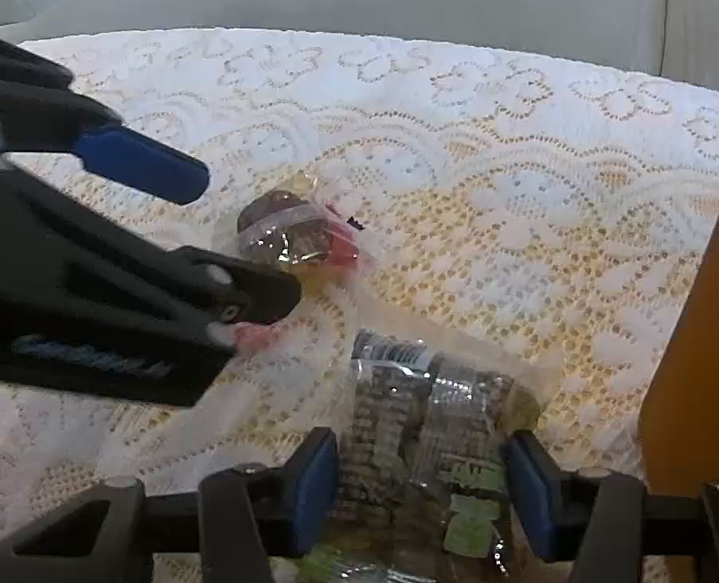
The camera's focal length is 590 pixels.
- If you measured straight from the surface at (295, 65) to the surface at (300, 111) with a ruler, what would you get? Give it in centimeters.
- roughly 5.6 cm
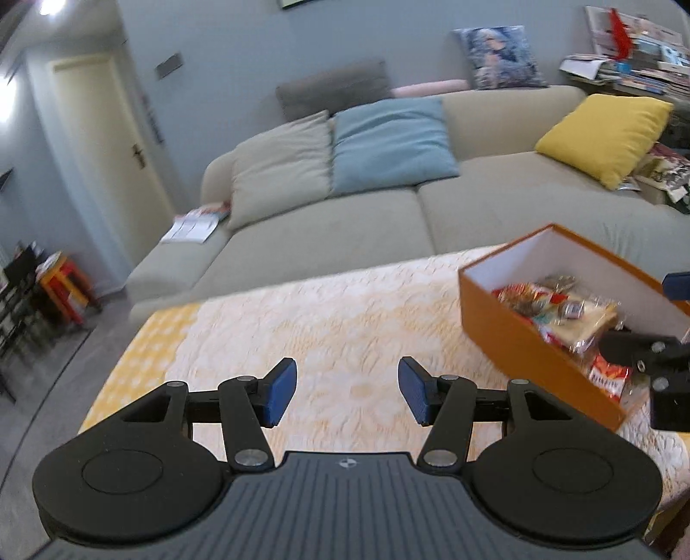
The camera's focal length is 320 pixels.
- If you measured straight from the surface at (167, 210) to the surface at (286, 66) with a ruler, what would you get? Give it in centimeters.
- roughly 214.4 cm
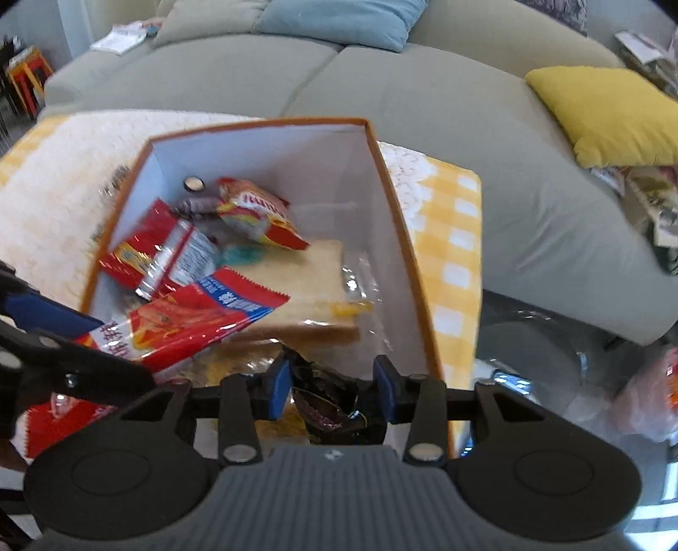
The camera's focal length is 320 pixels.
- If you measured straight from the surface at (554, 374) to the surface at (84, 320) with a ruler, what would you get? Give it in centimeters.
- roughly 56.8 cm
